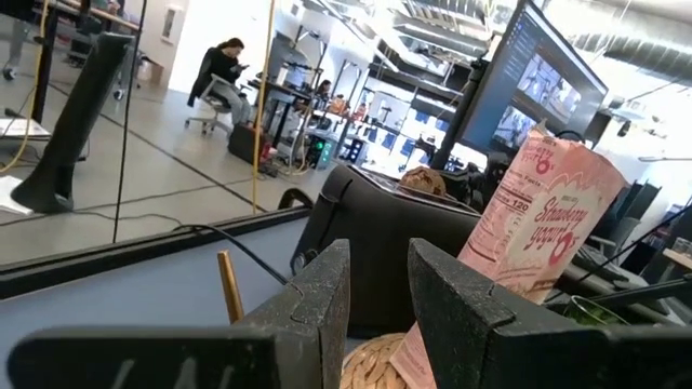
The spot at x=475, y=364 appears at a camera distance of 0.06 metres.
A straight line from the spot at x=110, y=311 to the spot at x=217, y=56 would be 4.59 metres long.
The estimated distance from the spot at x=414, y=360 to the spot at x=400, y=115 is 4.87 metres.
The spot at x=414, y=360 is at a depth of 0.39 metres.
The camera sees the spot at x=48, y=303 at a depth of 0.29 metres.
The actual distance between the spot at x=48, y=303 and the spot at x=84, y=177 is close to 2.50 metres.
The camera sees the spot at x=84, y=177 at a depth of 2.29 metres.
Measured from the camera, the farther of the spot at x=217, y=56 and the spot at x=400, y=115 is the spot at x=400, y=115.
